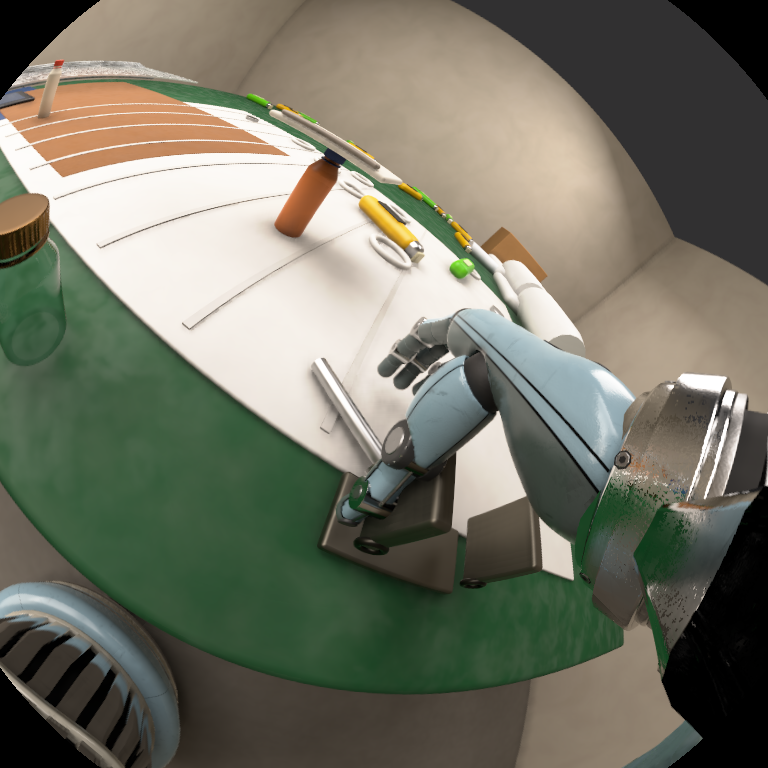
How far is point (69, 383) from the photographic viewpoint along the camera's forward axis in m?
0.097

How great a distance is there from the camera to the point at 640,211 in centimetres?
161.8

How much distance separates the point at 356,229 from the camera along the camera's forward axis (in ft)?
1.635

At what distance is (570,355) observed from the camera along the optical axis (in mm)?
72

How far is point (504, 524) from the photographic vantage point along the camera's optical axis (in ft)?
0.558

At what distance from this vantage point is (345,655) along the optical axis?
0.118 metres

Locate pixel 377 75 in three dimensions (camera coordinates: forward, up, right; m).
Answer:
(1.467, 2.692, -0.057)

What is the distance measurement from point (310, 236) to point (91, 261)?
11.52 inches

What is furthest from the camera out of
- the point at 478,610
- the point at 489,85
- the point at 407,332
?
the point at 489,85

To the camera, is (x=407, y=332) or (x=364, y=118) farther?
(x=364, y=118)

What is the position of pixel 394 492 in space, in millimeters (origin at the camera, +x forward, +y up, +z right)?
(126, -50, 5)

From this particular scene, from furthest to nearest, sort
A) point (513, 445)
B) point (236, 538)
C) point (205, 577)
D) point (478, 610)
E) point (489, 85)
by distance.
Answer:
1. point (489, 85)
2. point (478, 610)
3. point (236, 538)
4. point (205, 577)
5. point (513, 445)

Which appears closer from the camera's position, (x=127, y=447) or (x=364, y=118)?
(x=127, y=447)

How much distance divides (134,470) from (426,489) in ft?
0.508

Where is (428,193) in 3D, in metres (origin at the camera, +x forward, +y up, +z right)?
(2.149, 1.691, 0.395)

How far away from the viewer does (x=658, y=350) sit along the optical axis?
1473mm

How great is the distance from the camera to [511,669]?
164 mm

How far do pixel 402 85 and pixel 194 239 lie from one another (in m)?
2.766

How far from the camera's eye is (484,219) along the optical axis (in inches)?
86.05

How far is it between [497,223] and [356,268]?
2439 mm

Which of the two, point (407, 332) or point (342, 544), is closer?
point (342, 544)

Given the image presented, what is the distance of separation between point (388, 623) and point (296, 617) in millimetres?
66

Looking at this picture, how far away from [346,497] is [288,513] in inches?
1.79
